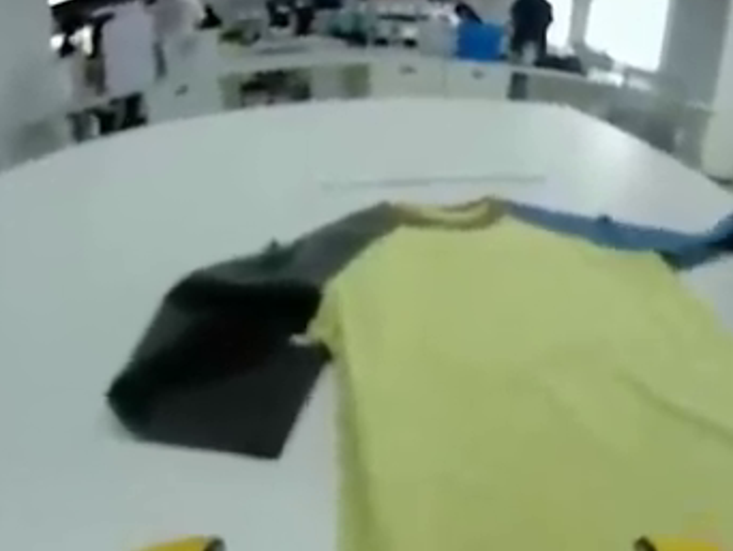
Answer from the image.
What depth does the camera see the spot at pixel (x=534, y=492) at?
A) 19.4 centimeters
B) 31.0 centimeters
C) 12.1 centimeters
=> A
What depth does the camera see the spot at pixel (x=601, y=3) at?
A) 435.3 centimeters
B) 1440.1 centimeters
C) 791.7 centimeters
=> A
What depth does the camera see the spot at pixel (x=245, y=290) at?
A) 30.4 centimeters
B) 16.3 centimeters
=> A
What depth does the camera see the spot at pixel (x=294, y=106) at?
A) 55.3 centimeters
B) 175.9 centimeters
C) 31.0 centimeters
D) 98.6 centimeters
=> D
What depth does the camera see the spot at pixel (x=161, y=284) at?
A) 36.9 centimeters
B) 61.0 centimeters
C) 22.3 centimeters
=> A
